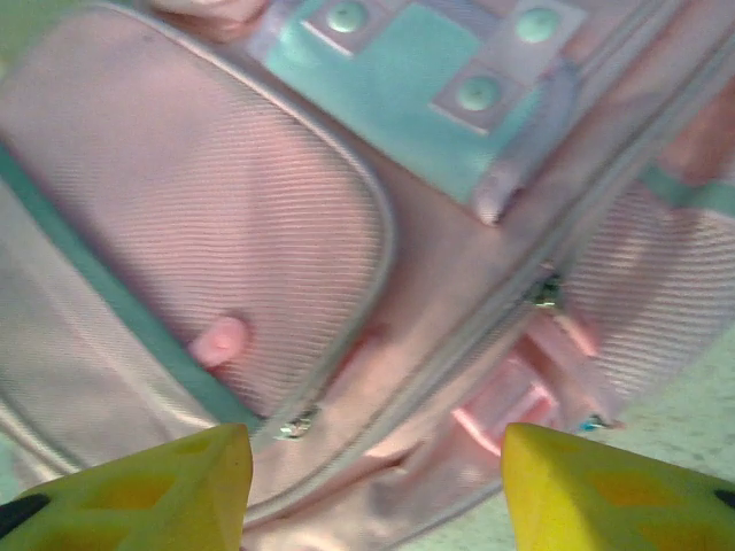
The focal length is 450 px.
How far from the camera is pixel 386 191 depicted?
0.510ft

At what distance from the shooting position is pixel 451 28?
16.0cm

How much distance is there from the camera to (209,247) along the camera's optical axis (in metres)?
0.17

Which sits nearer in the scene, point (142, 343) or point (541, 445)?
point (541, 445)

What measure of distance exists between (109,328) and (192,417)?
0.05 meters

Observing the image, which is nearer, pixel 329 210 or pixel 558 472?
pixel 558 472

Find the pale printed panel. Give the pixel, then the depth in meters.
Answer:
[402,57], 0.159 meters

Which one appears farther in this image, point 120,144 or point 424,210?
point 120,144

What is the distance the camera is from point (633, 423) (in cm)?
20.7

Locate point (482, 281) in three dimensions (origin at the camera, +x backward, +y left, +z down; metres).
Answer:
(-0.150, -0.038, 0.001)

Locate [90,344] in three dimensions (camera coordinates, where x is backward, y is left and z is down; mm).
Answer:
(-164, 103, 24)

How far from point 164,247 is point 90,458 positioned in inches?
3.09

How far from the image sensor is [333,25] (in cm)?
16.5

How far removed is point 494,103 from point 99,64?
181mm

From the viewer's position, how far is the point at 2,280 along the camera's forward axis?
7.09 inches

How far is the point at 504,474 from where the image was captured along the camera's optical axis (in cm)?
9.2

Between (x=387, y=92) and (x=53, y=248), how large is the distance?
0.472ft

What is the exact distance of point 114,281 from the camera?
0.17 meters
